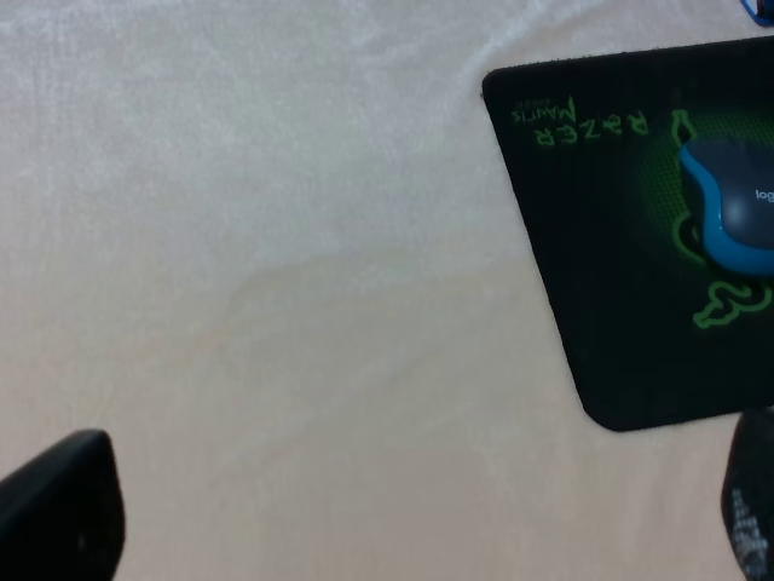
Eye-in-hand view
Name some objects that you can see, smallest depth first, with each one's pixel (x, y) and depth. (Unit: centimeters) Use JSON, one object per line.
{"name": "black mouse pad", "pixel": [652, 334], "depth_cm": 38.4}
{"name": "blue computer mouse", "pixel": [728, 183], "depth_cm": 39.2}

